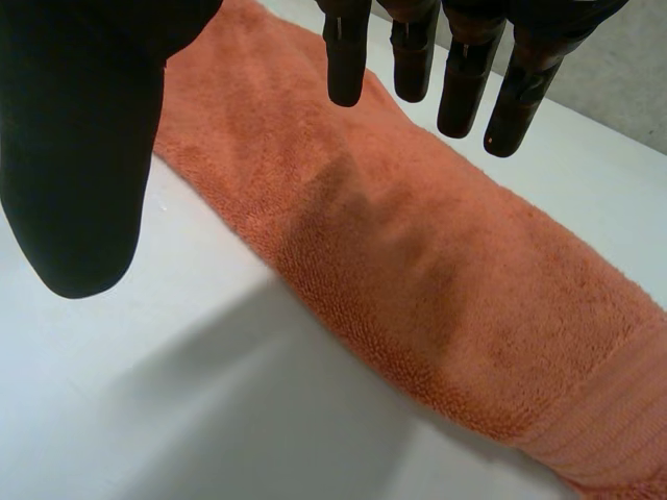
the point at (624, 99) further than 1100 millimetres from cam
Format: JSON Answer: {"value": false}
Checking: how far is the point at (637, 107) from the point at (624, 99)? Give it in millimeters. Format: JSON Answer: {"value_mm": 20}
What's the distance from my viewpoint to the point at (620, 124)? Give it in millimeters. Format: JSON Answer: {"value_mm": 592}
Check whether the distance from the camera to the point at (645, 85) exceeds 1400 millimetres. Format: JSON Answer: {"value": false}
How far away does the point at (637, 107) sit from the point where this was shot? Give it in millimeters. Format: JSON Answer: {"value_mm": 573}
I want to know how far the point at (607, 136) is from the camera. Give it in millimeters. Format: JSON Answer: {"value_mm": 570}
